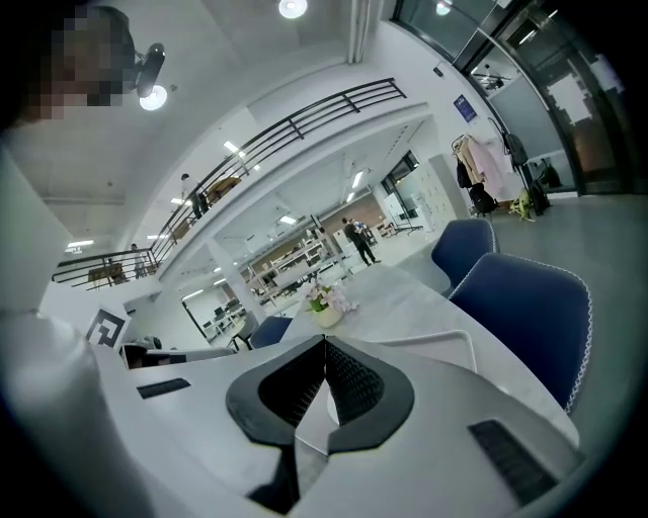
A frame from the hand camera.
Query: the depth at the tray at (436,349)?
Result: 0.24 m
Query: Camera distance of pixel (277,177)?
Result: 2.45 m
Query: please estimate depth for pixel (231,216)
Result: 2.62 m
Query: Which object has the greater depth, pixel (199,191) or pixel (393,151)?
Result: Pixel (393,151)
Query: In this picture, how far from the camera is pixel (199,230)?
Result: 2.62 m
Query: What's the camera depth reading for pixel (456,244)?
Result: 0.59 m
Query: Give me the depth of pixel (227,161).
Result: 2.52 m
